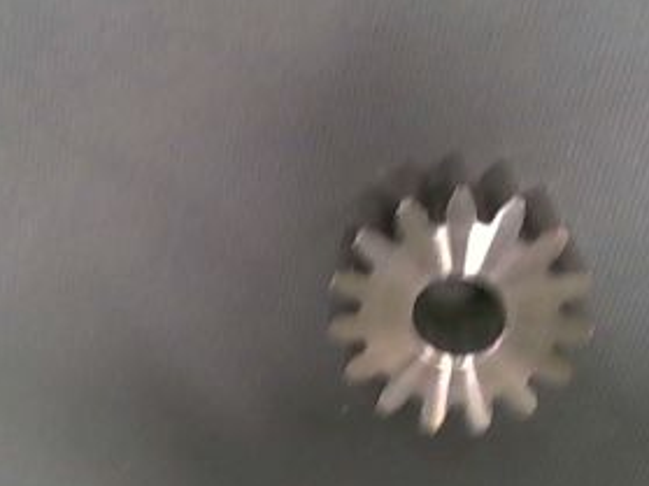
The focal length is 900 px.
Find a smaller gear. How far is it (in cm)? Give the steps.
Location: (468, 315)
Edge pixels: (460, 184), (460, 412)
Size in the image = 412 - 184 = 228 px
True size ≈ 4.0 cm
Depth = focal length × true size / size in the image = 900 × 4.0 / 228 = 15.8 cm
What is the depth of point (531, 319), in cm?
14.5
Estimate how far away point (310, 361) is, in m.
0.17
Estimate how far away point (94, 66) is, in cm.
15.2
